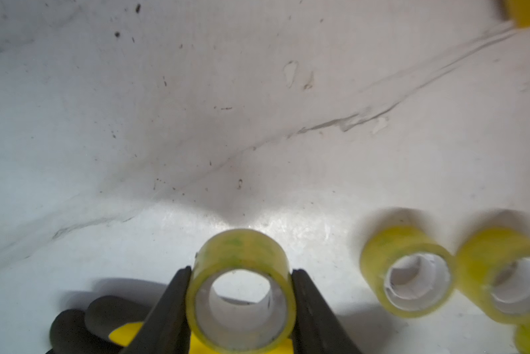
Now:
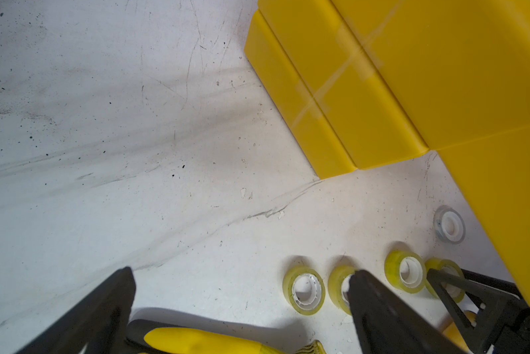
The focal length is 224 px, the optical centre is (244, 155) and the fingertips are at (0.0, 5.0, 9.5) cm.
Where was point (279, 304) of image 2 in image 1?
[350, 285]
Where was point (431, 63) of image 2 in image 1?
out of view
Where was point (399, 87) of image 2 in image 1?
out of view
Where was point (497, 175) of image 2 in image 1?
out of view
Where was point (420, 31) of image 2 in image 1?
out of view
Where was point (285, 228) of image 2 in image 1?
[384, 154]
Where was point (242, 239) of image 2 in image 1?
[285, 176]
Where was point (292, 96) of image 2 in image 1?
out of view
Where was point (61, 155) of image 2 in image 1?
out of view
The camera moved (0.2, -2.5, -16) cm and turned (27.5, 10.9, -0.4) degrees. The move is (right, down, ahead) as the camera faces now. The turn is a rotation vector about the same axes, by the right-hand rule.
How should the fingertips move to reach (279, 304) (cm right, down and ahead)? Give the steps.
Same point in image 1: (350, 285)
Lens distortion: small
Without the rotation = (350, 285) rotated by (-27.5, -10.9, 0.4) degrees = (343, 480)
Parallax in y = 480 − 304 = 176 px
Pixels from centre = 480 − 155 = 325 px
Depth = (focal length × move down − pixels from centre × move ahead) ÷ parallax = (224 × (-2.5) − 325 × (-16)) ÷ 176 = (-560 − (-5200)) ÷ 176 = 4640 ÷ 176 = 26.4 cm
Right of the camera ≈ 4.2 cm
Down from the camera ≈ 16.5 cm
From the fingertips = (right, down, depth) − fingertips = (4.2, 16.5, 26.4) − (0.0, 5.0, 9.5) = (4.2, 11.5, 16.9) cm
Between the fingers? no
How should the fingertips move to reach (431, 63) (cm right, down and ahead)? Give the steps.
Same point in image 1: out of view, so can't triangulate
Estimated depth ≈ 13.4 cm
Right of the camera ≈ 11.2 cm
Down from the camera ≈ -5.1 cm
From the fingertips = (right, down, depth) − fingertips = (11.2, -5.1, 13.4) − (0.0, 5.0, 9.5) = (11.2, -10.1, 3.9) cm
Between the fingers? no
